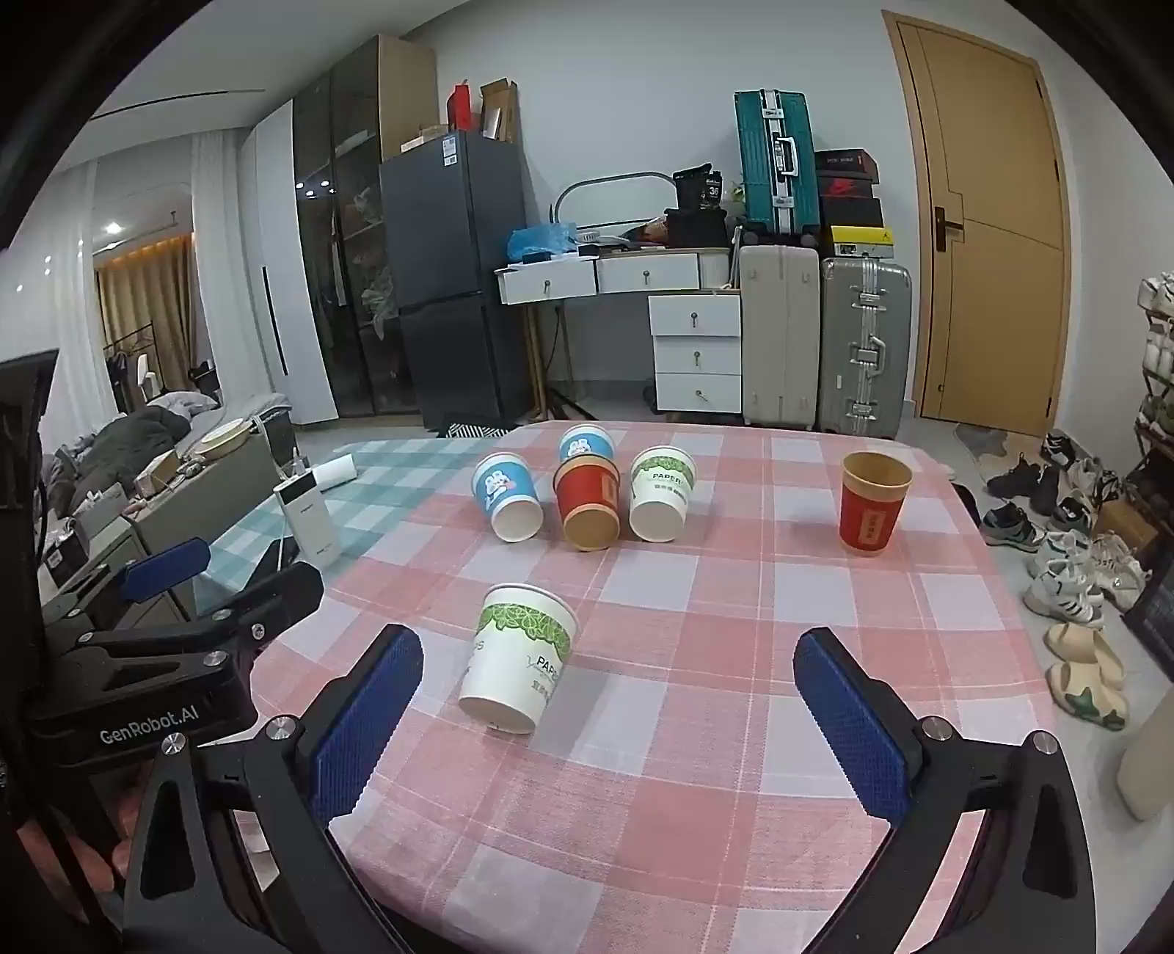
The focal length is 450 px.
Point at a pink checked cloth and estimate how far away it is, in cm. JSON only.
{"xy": [679, 806], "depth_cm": 22.0}
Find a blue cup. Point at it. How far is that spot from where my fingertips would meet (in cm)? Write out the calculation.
Where the fingertips would meet: pixel (609, 631), depth ~ 12.9 cm
Blue cup: pixel (503, 485), depth ~ 46.4 cm
Ahead = object depth - fingertip depth = 46.4 - 12.9 = 33.5 cm
Right of the fingertips ~ -10.9 cm
Down from the fingertips ~ -6.0 cm
Total distance = sqrt(ahead**2 + right**2 + down**2) = sqrt(33.5**2 + (-10.9)**2 + (-6.0)**2) = 35.7 cm
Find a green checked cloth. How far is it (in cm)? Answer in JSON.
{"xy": [401, 475], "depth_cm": 88.6}
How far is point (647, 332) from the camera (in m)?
2.137
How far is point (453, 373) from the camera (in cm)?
201.7
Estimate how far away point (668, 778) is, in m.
0.238
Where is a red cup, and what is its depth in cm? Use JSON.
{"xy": [870, 531], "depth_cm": 37.4}
